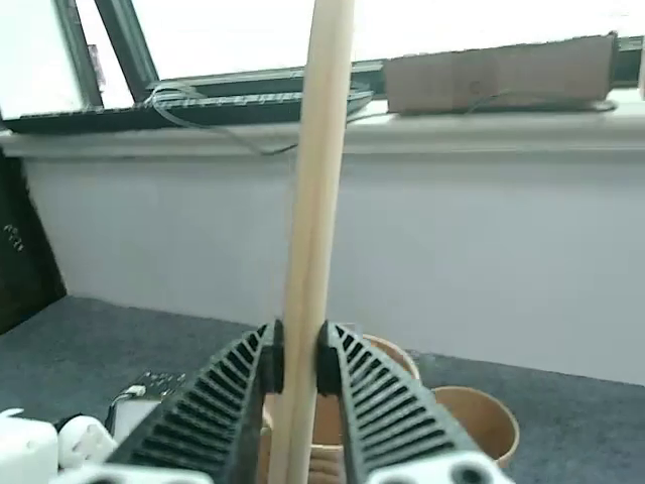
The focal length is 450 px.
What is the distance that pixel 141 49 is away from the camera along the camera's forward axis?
733 millimetres

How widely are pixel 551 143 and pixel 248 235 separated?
1.160ft

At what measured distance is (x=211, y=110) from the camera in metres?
0.515

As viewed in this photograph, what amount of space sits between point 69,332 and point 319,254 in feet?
2.088

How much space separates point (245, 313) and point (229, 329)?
0.031m

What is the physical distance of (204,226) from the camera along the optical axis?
1.951ft

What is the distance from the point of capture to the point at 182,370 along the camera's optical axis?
0.529 m

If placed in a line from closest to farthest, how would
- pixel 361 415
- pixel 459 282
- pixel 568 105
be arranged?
pixel 361 415 → pixel 568 105 → pixel 459 282

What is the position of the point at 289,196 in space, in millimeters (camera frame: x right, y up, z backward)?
(-53, 54, -528)

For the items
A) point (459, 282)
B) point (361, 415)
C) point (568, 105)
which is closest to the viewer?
point (361, 415)

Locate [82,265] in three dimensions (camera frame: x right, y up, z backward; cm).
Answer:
(-39.8, -3.6, -71.9)

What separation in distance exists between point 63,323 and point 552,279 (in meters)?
0.641

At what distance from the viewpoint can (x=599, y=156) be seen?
1.303ft

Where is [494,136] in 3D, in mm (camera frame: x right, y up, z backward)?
(145, 96, -414)

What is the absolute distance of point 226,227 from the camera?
0.581m

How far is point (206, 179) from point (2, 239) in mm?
354

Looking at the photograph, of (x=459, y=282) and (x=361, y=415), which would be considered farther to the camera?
(x=459, y=282)

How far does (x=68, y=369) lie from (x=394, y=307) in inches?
15.71

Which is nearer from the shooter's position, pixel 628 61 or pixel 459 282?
pixel 628 61

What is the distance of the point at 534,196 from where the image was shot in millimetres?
430

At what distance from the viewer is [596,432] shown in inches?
15.79

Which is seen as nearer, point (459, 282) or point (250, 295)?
point (459, 282)

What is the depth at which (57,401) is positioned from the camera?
49.6 cm
